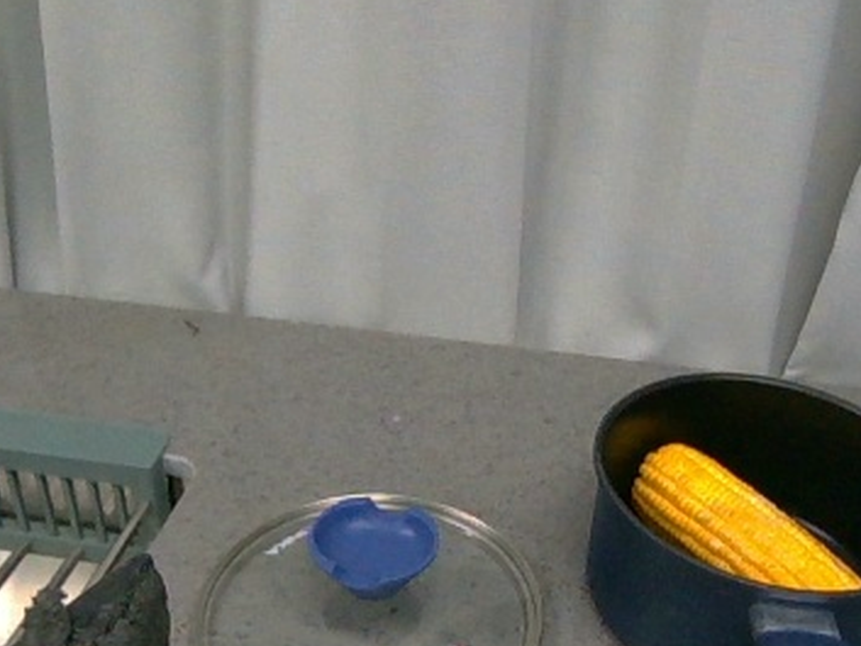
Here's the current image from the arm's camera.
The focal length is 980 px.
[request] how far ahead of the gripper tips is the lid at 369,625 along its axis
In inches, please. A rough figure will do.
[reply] 11
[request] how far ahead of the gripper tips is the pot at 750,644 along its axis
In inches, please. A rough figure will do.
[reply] 9
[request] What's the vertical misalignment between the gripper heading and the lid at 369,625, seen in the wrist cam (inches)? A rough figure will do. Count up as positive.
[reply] -10
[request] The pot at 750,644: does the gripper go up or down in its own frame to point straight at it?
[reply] down
